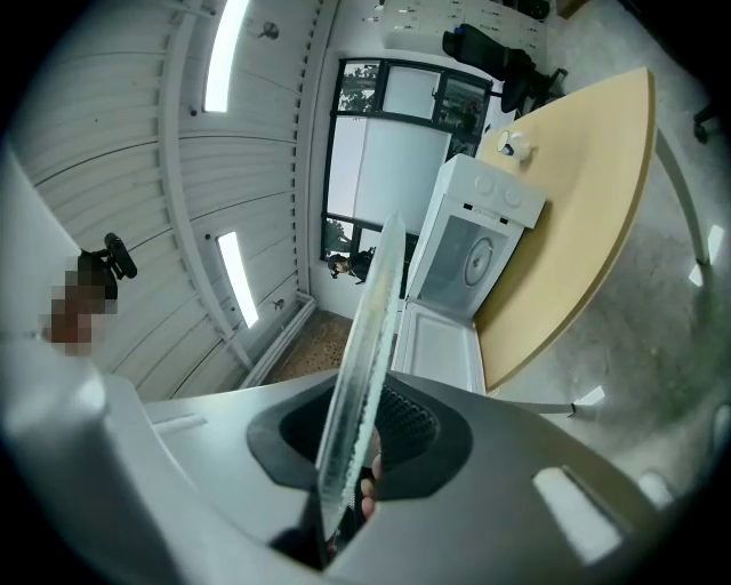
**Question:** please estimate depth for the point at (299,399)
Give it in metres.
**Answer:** Estimated at 0.065 m.

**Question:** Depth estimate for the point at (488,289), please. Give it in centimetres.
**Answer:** I'd say 44.3 cm.

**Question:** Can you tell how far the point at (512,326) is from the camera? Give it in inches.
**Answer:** Looks like 13.1 in.

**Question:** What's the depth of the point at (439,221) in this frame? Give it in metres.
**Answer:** The point at (439,221) sits about 0.387 m away.

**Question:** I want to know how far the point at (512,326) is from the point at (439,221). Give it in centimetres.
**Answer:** About 31.0 cm.

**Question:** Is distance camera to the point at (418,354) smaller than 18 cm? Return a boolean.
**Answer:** false

